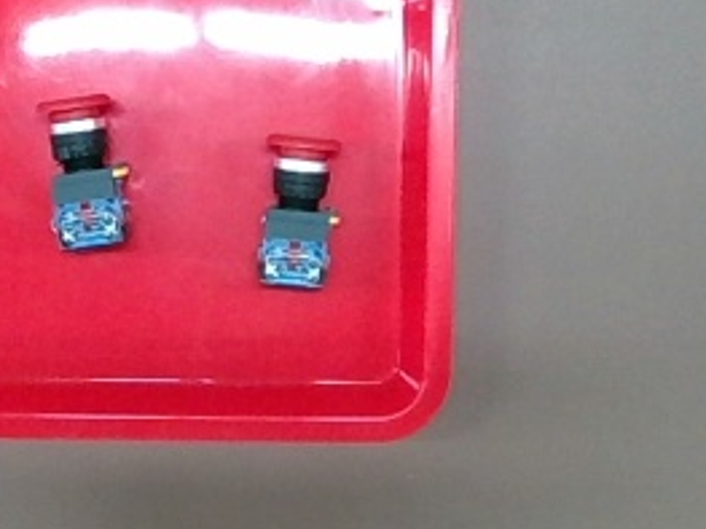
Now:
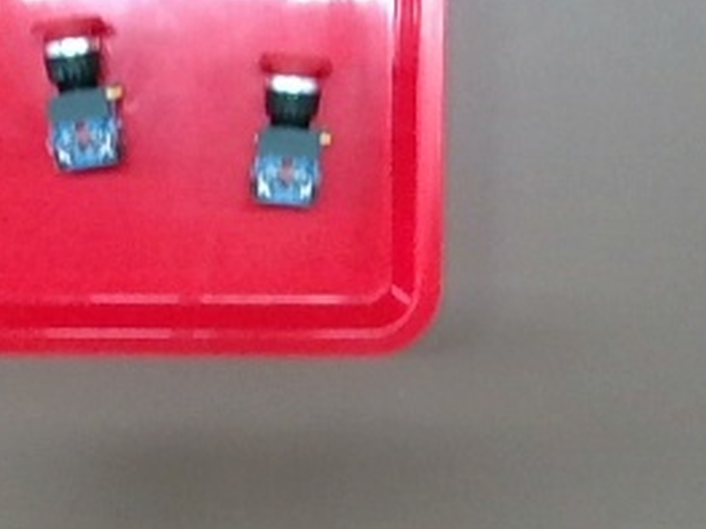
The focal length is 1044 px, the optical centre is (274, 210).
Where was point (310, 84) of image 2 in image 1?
[318, 165]
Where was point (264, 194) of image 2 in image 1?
[271, 275]
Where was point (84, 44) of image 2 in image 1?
[90, 123]
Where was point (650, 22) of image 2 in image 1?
[662, 103]
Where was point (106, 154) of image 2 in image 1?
[110, 234]
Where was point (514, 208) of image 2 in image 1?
[524, 290]
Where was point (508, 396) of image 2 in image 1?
[519, 481]
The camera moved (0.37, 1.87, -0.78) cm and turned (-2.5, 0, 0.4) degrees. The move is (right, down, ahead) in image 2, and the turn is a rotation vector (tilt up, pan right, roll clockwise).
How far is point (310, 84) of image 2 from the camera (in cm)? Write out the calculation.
Same point in image 1: (318, 165)
Lens distortion: small
Corrected for the turn = (318, 165) rotated by (2.5, 0, -0.4) degrees = (318, 119)
Disparity in y = 119 - 84 = 35 px
Pixels from centre = 119 - 210 = -91 px
Depth = (focal length * move down - pixels from centre * move ahead) / disparity = (1044 * 1.87 - (-91) * (-0.78)) / 35 = (1952.28 - 70.98) / 35 = 1881.3 / 35 = 53.8 cm
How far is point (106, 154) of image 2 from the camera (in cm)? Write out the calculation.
Same point in image 1: (110, 234)
Lens distortion: small
Corrected for the turn = (110, 234) rotated by (2.5, 0, -0.4) degrees = (110, 190)
Disparity in y = 190 - 154 = 36 px
Pixels from centre = 190 - 210 = -20 px
Depth = (focal length * move down - pixels from centre * move ahead) / disparity = (1044 * 1.87 - (-20) * (-0.78)) / 36 = (1952.28 - 15.6) / 36 = 1936.68 / 36 = 53.8 cm
